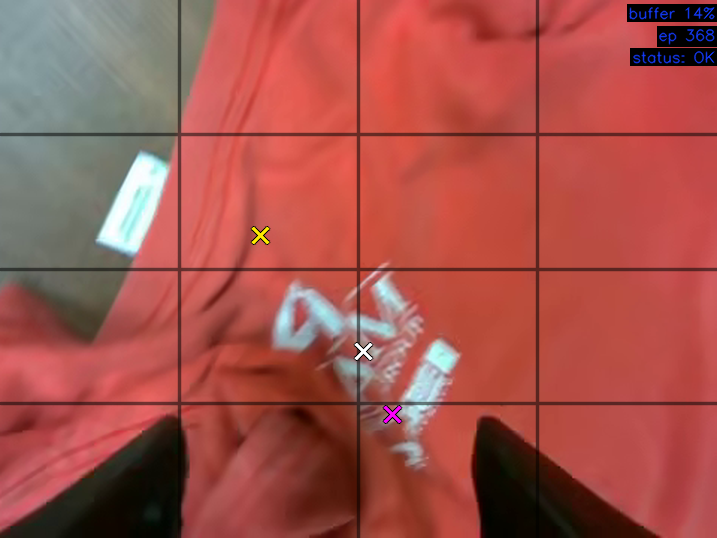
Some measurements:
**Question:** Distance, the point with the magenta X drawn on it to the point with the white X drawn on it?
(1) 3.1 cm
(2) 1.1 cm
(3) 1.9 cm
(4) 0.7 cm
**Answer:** (1)

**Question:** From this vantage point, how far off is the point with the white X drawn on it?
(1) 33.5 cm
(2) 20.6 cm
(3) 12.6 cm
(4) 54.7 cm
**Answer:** (2)

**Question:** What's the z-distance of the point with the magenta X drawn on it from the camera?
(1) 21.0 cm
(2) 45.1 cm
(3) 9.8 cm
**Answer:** (1)

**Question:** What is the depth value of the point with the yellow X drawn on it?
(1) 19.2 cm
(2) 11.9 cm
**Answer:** (1)

